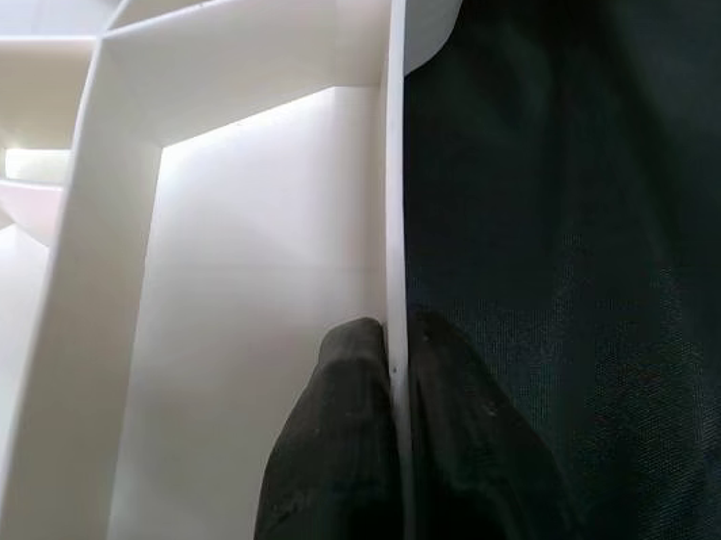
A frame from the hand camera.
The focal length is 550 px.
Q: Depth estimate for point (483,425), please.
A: It's 2.5 in away.
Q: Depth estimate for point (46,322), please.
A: It's 3.8 in away.
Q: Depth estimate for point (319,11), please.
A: It's 4.9 in away.
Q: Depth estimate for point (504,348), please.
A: It's 5.2 in away.
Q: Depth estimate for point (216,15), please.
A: It's 4.8 in away.
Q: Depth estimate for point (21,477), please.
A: It's 3.4 in away.
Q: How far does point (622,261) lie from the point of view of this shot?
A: Close to 5.6 in.
